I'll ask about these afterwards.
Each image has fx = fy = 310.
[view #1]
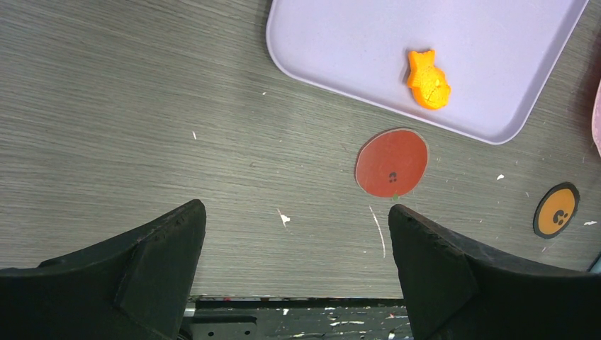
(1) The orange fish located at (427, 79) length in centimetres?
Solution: 6.1
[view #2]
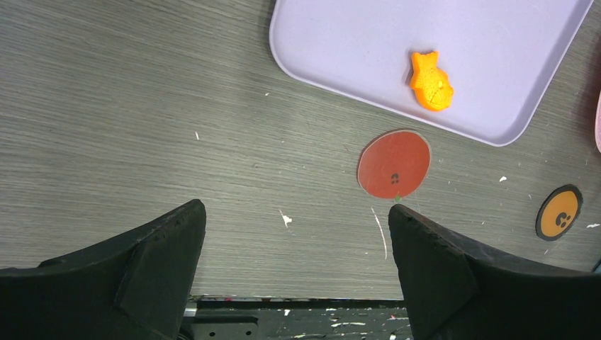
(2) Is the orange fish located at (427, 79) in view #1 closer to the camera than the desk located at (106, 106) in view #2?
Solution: no
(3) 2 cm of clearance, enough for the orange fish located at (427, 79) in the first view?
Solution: no
